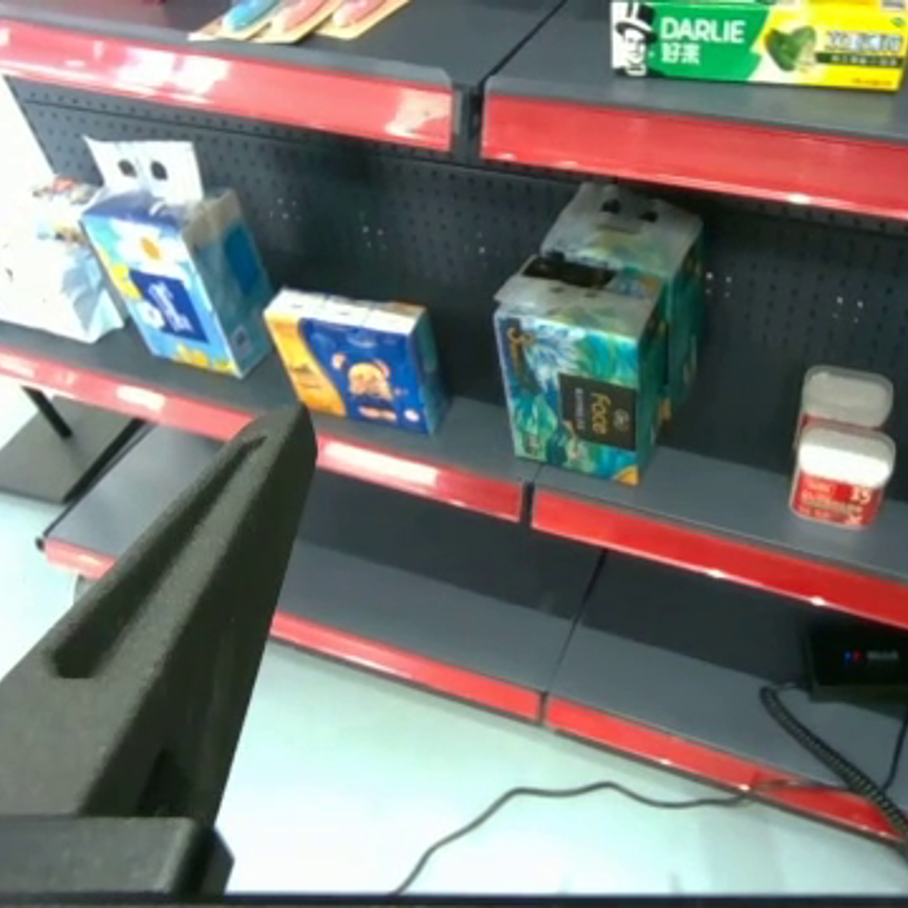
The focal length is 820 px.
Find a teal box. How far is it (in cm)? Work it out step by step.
Location: (177, 250)
Edge pixels: (150, 196), (244, 375)
Size in pixels = sqrt((244 - 150)^2 + (375 - 196)^2) = 202 px
Real size ≈ 19.8 cm
Depth = focal length * real size / size in pixels = 820 * 19.8 / 202 = 80.4 cm
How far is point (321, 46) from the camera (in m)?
0.579
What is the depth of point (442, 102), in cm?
54.7
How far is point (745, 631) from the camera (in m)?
1.074
